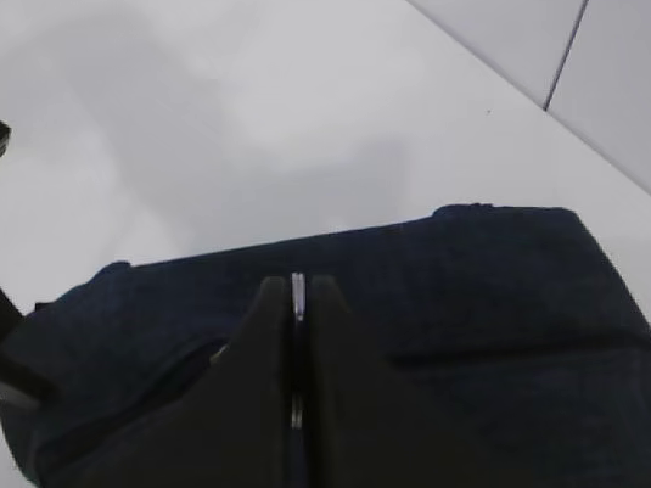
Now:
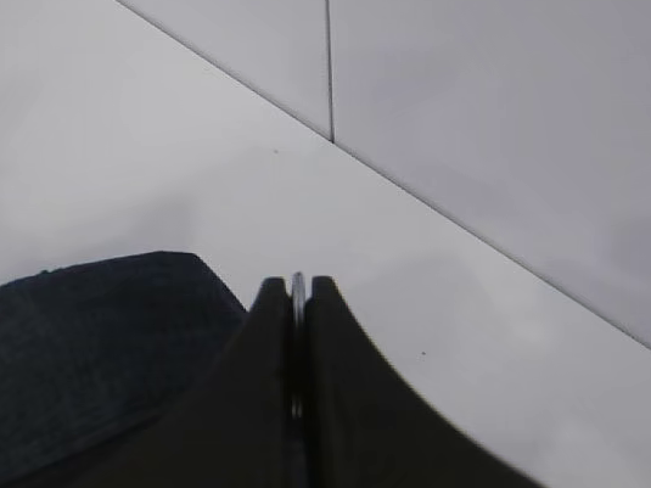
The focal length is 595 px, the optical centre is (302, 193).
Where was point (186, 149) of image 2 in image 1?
[401, 95]
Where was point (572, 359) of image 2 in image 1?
out of view
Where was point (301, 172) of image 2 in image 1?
[511, 135]
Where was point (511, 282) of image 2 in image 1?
out of view
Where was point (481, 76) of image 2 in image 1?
out of view
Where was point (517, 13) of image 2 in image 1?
out of view
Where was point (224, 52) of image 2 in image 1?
[448, 8]
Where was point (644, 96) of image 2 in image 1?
out of view
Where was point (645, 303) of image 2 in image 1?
out of view
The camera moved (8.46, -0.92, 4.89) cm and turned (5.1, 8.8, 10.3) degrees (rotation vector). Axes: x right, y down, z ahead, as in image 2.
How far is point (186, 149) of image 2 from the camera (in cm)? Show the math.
Match in image 1: (401, 95)
Lens distortion: small
Without the rotation = (401, 95) rotated by (-5.1, -8.8, -10.3) degrees = (295, 142)
Disparity in x = 295 − 186 = 109 px
Pixels from centre = 295 − 302 = -7 px
Depth = (focal length × move right − pixels from centre × move ahead) ÷ disparity = (595 × 8.46 − (-7) × 4.89) ÷ 109 = (5033.7 − (-34.23)) ÷ 109 = 5067.93 ÷ 109 = 46.5 cm
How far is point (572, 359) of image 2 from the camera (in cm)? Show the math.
Match in image 1: out of view, so can't triangulate
Depth ≈ 32.8 cm
